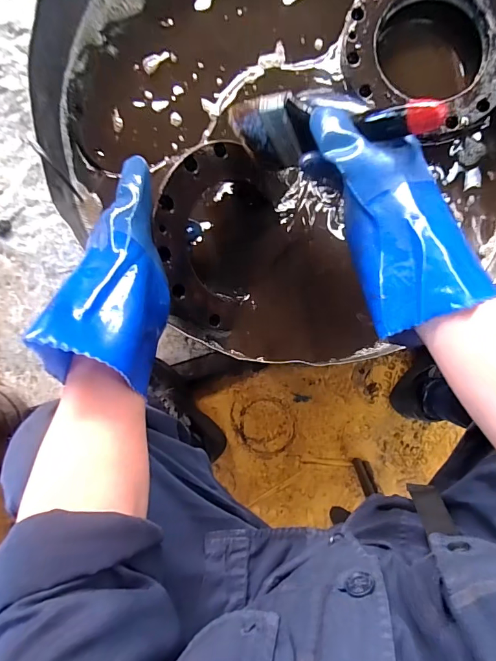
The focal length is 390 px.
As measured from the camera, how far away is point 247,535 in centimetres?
39.7

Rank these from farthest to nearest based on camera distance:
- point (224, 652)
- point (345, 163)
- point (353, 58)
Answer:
1. point (353, 58)
2. point (345, 163)
3. point (224, 652)

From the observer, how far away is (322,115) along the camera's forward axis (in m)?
0.353

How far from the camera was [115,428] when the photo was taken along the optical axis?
31.4 centimetres

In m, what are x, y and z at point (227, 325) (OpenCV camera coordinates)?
(-0.022, -0.003, 0.470)

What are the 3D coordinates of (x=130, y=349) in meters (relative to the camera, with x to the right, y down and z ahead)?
(-0.090, 0.016, 0.316)

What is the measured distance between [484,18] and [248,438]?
2.395 ft

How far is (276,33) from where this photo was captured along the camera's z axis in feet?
1.663

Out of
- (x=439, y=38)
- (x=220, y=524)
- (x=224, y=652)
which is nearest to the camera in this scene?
(x=224, y=652)

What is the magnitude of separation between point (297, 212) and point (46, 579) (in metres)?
0.427

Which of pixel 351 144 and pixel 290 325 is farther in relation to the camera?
pixel 290 325

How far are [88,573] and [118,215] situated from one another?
266 mm

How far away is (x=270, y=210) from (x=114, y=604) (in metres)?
0.417

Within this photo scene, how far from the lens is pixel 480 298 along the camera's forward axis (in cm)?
27.8

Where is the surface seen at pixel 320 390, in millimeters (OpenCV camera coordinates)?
(152, 126, 798)

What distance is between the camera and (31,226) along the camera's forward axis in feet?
2.741

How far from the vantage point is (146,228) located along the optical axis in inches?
14.19

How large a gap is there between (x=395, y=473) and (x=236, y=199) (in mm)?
626

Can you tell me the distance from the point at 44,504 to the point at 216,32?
0.546m

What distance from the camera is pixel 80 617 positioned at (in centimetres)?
23.4

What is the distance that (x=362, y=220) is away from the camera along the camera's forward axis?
0.333m

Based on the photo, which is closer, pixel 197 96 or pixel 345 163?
pixel 345 163
